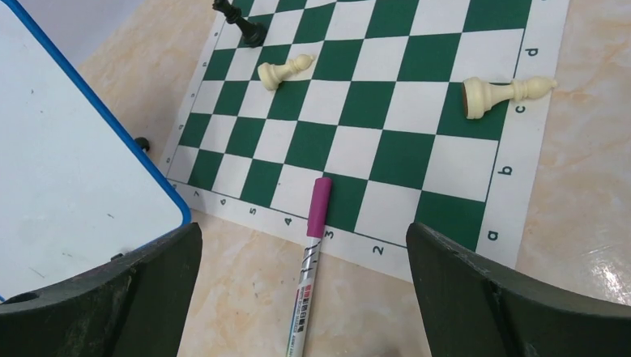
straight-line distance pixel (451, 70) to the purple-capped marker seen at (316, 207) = 5.0 inches
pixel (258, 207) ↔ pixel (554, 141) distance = 8.0 inches
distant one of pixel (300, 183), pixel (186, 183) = pixel (186, 183)
